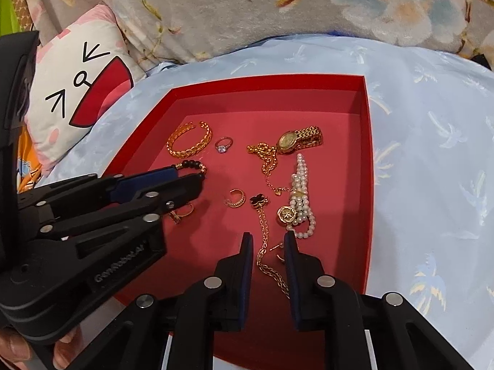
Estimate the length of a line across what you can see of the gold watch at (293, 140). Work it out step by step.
Actual size ~ 4.3 cm
Endpoints: (276, 145), (321, 133)
Size in pixels = sqrt((321 - 276)**2 + (145 - 133)**2) = 47 px
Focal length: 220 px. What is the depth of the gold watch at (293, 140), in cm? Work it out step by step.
Depth = focal length * actual size / size in pixels = 220 * 4.3 / 47 = 20.1 cm
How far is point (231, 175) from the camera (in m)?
0.210
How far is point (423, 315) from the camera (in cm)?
10.3
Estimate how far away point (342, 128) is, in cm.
21.4
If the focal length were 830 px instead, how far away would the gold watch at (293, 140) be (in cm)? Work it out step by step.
Depth = focal length * actual size / size in pixels = 830 * 4.3 / 47 = 75.9 cm
